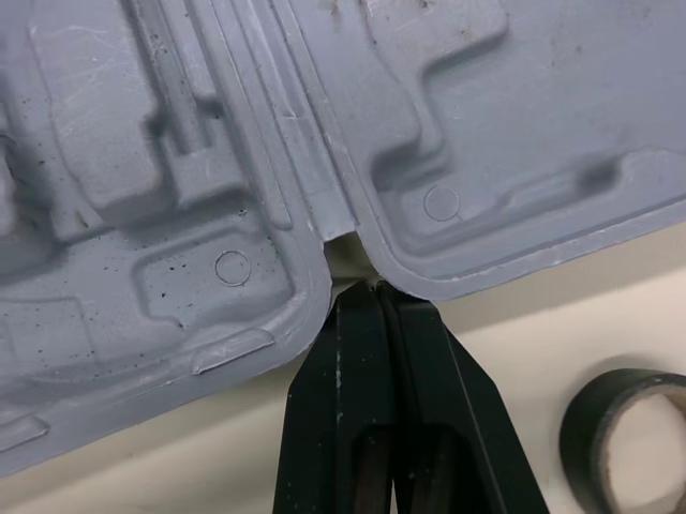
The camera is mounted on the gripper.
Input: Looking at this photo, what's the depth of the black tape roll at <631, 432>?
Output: The black tape roll at <631, 432> sits about 4.0 in away.
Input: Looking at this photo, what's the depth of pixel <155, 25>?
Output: Pixel <155, 25> sits about 3.5 in away.
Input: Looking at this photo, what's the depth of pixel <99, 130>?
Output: Pixel <99, 130> sits about 3.3 in away.
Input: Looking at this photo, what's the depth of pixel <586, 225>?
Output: Pixel <586, 225> sits about 3.4 in away.
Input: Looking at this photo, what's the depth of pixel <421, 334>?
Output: Pixel <421, 334> sits about 2.9 in away.
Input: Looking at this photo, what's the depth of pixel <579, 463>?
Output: Pixel <579, 463> sits about 3.9 in away.
